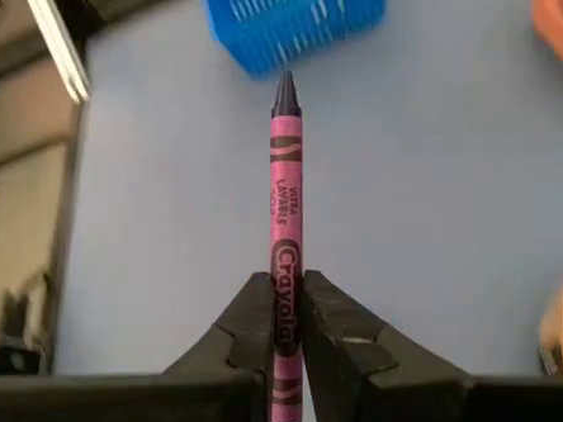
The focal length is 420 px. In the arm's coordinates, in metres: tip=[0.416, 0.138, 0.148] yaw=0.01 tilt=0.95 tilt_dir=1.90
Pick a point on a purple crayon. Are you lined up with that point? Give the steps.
Purple crayon: pixel (285, 217)
Where the gripper would land if lowered straight down: (377, 385)
Error right in the picture: about 0.005 m (measured in the arm's xy plane; from this camera angle, the point appears left of the landing spot)
Error up in the picture: about 0.015 m
Picture right, in the arm's axes = (cos(yaw), sin(yaw)) = (cos(0.01), sin(0.01)) = (1.000, 0.010)
Picture up, in the arm's axes = (-sin(yaw), cos(yaw)) = (-0.010, 1.000)
Move = error right * picture right + error up * picture up = 0.005 * (1.000, 0.010) + 0.015 * (-0.010, 1.000) = (0.005, 0.015) m
New position = tip + move = (0.416, 0.138) + (0.005, 0.015) = (0.421, 0.153) m
Distance to move = sqrt(0.005^2 + 0.015^2) = 0.016 m
Lined up (within 0.02 m)? 0.016 < 0.02, so yes
